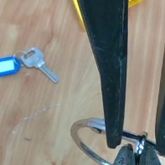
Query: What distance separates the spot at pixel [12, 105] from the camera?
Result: 0.414 metres.
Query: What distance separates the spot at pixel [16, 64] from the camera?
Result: 0.428 metres.
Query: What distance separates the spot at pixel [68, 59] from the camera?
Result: 0.437 metres.
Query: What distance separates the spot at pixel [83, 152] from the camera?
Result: 0.386 metres.
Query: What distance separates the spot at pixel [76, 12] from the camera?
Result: 0.467 metres.
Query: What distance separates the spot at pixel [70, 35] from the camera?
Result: 0.452 metres.
